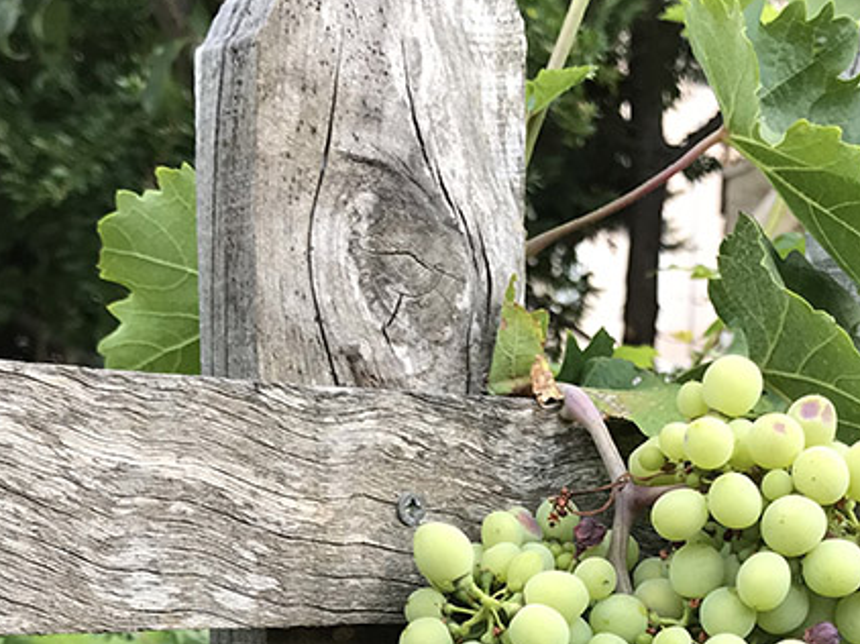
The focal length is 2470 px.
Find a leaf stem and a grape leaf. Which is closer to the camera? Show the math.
Leaf stem: pixel (630, 196), depth ≈ 66.4 cm
Grape leaf: pixel (822, 145), depth ≈ 59.6 cm
Depths: 59.6 < 66.4
Closer: grape leaf
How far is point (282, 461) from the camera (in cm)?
57.3
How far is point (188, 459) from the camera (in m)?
0.560
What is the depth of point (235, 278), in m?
0.594
